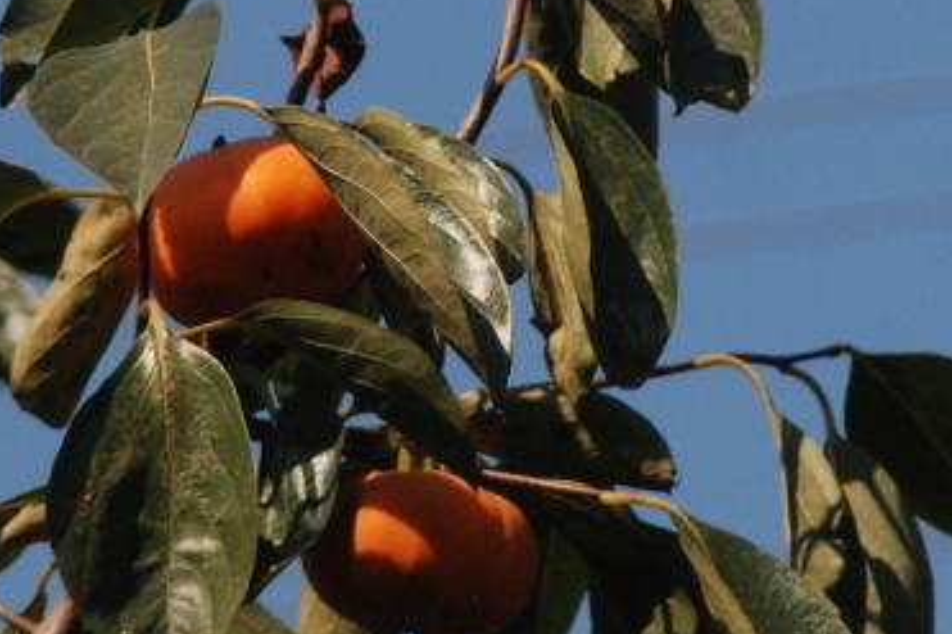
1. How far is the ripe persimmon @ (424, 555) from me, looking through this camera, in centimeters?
approx. 97.7 cm
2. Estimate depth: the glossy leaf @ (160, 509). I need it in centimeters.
approx. 93.3 cm
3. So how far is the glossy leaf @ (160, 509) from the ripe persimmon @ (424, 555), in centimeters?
approx. 9.0 cm
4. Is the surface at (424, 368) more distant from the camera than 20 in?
yes
